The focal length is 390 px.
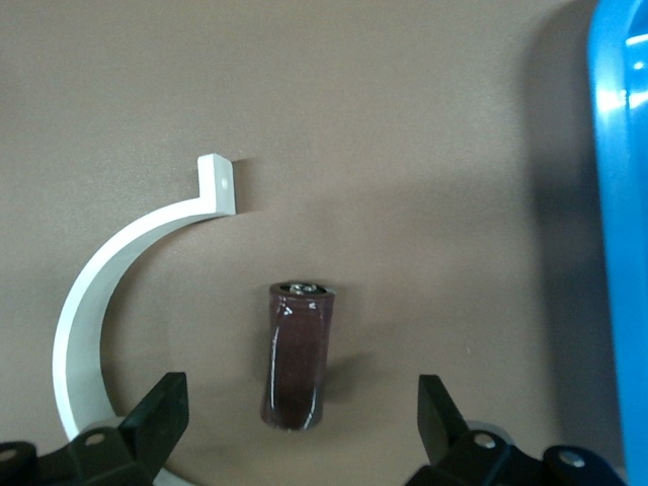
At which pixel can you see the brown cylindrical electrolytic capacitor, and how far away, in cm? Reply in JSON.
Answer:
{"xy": [298, 355], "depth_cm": 16.8}

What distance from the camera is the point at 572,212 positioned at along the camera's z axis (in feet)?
0.59

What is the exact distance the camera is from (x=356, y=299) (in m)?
0.19

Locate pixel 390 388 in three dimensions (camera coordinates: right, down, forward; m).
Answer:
(0.031, 0.070, 0.195)

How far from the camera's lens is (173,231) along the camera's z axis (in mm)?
192

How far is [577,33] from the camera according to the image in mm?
172

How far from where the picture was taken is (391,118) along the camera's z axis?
7.11 inches

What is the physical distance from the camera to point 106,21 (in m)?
0.18

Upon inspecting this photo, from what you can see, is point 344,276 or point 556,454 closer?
point 556,454

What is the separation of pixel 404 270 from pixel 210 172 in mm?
99

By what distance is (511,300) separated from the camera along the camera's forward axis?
186 millimetres

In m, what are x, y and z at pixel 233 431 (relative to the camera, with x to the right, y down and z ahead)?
(-0.049, 0.096, 0.202)

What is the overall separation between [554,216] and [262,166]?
0.14 m

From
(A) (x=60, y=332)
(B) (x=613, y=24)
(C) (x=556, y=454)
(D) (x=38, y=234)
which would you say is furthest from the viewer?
(D) (x=38, y=234)

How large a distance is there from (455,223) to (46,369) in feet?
0.73

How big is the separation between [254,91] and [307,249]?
0.08 metres

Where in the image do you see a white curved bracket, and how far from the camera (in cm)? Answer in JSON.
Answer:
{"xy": [85, 314], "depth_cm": 18.1}

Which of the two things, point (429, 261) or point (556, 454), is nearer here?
point (556, 454)

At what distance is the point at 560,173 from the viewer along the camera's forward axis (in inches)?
7.03
